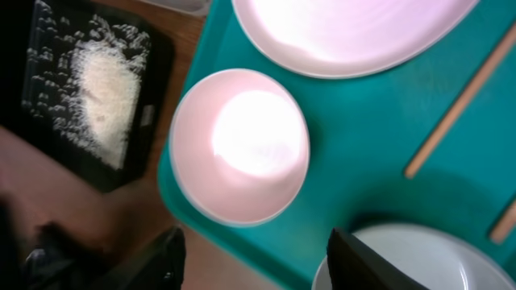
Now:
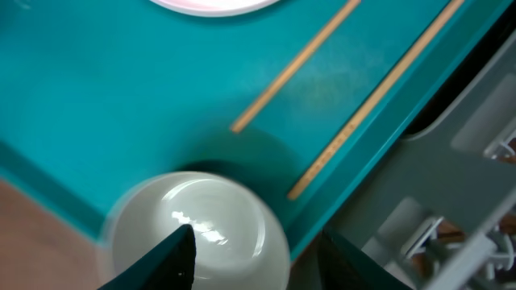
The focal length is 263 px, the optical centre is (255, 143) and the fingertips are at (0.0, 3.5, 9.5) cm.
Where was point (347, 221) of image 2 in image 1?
out of view
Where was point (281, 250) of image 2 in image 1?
out of view
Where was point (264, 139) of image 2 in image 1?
[444, 178]
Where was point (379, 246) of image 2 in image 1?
out of view
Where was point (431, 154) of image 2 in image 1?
out of view
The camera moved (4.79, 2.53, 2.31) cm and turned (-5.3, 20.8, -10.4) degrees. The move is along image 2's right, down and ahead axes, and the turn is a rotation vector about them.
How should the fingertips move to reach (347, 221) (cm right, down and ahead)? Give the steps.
Same point in image 1: out of view, so can't triangulate
Depth ≈ 19.1 cm
Right of the camera = (x − centre x) × depth ÷ focal length = (347 − 255) × 19.1 ÷ 263 = 6.7 cm
Down from the camera = (y − centre y) × depth ÷ focal length = (221 − 143) × 19.1 ÷ 263 = 5.7 cm
Offset = (right, down, depth) − fingertips = (6.7, 5.7, 19.1) − (0.0, 3.5, 9.5) = (6.7, 2.2, 9.6) cm
Between the fingers? no
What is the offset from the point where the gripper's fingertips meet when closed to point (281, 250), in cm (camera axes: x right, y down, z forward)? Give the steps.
Same point in image 1: out of view, so can't triangulate
Depth ≈ 16.9 cm
Right of the camera = (x − centre x) × depth ÷ focal length = (281 − 255) × 16.9 ÷ 263 = 1.7 cm
Down from the camera = (y − centre y) × depth ÷ focal length = (250 − 143) × 16.9 ÷ 263 = 6.9 cm
Offset = (right, down, depth) − fingertips = (1.7, 6.9, 16.9) − (0.0, 3.5, 9.5) = (1.7, 3.4, 7.4) cm
Between the fingers? no
